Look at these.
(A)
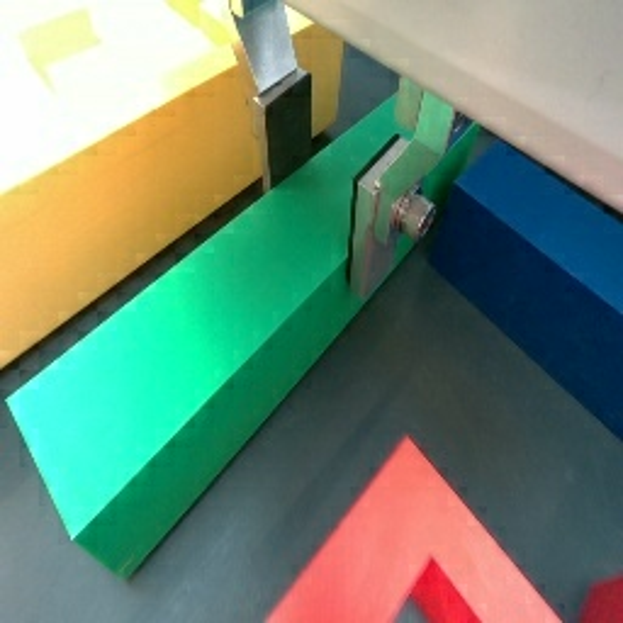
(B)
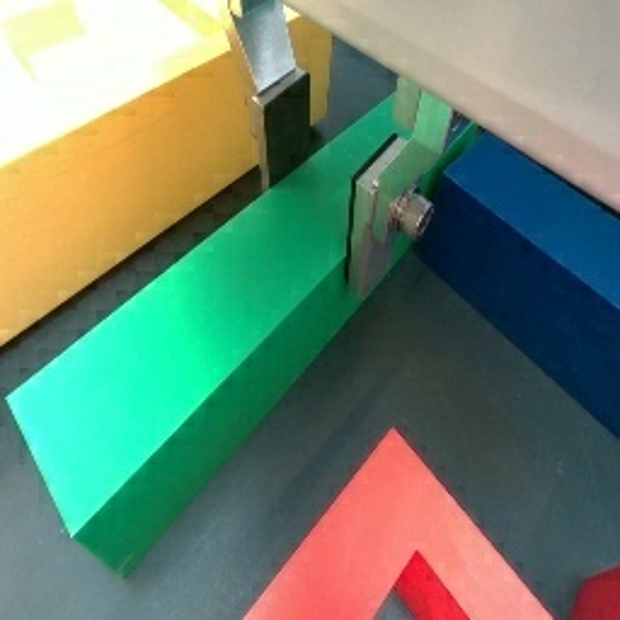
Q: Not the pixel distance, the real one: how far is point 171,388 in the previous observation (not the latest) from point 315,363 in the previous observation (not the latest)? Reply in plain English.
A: The segment joining point 171,388 in the previous observation (not the latest) and point 315,363 in the previous observation (not the latest) has a length of 6.1cm.
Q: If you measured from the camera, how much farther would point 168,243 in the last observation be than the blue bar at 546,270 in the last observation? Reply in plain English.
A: Subtracting the depth of the blue bar at 546,270 in the last observation from that of point 168,243 in the last observation gives 3.8cm.
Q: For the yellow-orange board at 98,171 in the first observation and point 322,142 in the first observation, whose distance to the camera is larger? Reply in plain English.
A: Given the yellow-orange board at 98,171 in the first observation and point 322,142 in the first observation, the farther one from the lens is point 322,142 in the first observation.
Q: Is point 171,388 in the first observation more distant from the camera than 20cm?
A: no
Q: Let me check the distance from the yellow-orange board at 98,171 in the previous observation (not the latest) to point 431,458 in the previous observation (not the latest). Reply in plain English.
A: As the crow flies, the yellow-orange board at 98,171 in the previous observation (not the latest) to point 431,458 in the previous observation (not the latest) is 14.4cm.
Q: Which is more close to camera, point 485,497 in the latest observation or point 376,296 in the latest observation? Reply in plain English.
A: Of point 485,497 in the latest observation and point 376,296 in the latest observation, nearest the camera position is point 485,497 in the latest observation.
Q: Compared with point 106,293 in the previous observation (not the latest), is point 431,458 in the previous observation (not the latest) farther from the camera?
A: no
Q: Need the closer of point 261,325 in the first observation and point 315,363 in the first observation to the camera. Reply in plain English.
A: Looking at point 261,325 in the first observation and point 315,363 in the first observation, the camera sits closer to point 261,325 in the first observation.
